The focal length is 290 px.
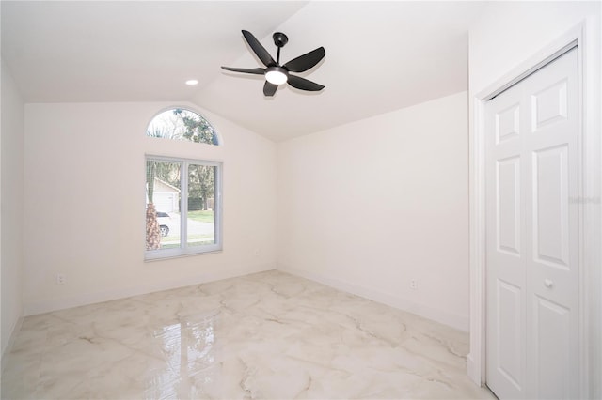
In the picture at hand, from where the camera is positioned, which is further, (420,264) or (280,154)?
(280,154)

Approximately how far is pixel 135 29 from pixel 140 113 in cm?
230

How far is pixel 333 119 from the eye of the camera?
437 cm

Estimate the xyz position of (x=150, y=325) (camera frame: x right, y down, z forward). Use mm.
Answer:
(-1684, 1401, 3225)

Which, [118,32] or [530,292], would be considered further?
[118,32]

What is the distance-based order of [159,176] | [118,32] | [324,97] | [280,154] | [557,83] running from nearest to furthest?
1. [557,83]
2. [118,32]
3. [324,97]
4. [159,176]
5. [280,154]

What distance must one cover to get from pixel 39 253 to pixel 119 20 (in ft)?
10.3

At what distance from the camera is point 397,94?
3381mm

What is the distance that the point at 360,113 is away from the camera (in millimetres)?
4004

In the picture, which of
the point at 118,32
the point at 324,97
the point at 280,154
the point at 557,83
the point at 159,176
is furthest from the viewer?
the point at 280,154

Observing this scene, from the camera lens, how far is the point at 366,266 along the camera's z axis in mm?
4148

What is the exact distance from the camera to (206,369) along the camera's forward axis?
239 centimetres

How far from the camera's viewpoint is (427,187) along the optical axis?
3447mm

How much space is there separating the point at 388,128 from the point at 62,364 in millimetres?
4196

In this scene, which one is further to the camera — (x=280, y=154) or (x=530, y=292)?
(x=280, y=154)

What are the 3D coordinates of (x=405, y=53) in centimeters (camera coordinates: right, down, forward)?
(97, -136, 268)

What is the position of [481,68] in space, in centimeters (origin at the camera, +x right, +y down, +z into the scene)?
(133, -98, 213)

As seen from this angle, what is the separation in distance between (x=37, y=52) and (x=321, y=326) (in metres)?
3.63

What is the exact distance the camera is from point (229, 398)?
80.0 inches

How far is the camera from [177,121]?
4.71 meters

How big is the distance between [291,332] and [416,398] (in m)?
1.37

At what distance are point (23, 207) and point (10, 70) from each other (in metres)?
1.68

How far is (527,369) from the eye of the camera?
1.71 metres
